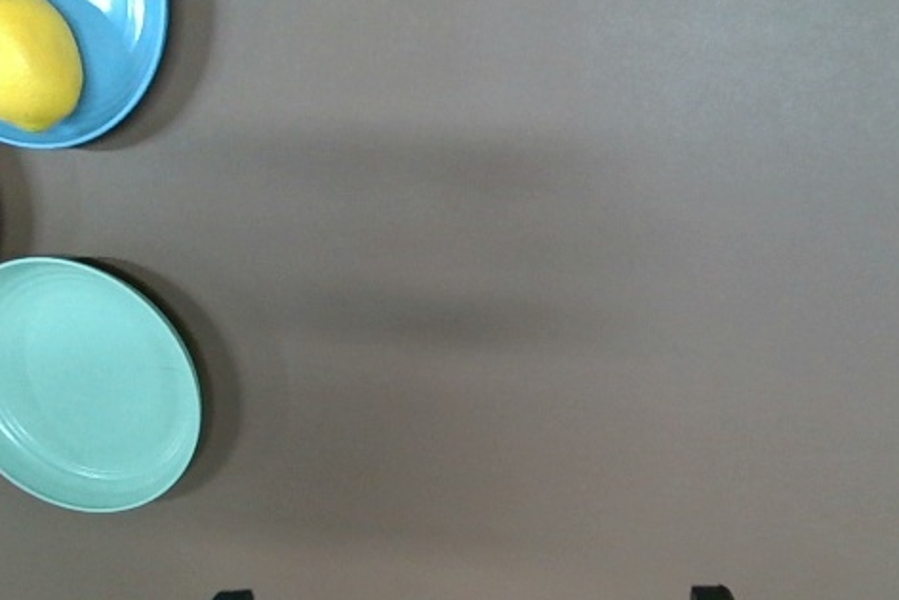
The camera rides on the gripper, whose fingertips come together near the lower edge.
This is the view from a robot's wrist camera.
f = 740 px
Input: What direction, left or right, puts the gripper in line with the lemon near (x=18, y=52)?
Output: left
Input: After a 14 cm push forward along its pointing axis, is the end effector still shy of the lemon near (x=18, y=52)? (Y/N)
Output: Y
